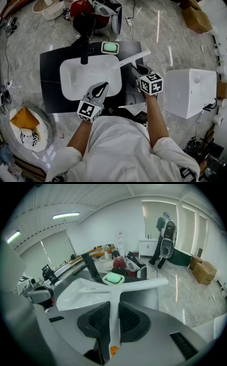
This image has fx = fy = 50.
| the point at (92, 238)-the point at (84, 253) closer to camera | The point at (84, 253) |
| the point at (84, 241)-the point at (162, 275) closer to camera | The point at (162, 275) |
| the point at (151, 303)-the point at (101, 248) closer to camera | The point at (151, 303) |
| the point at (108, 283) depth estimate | 0.3 m |
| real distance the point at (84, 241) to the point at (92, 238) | 0.9 m |
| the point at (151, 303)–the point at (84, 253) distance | 0.4 m |
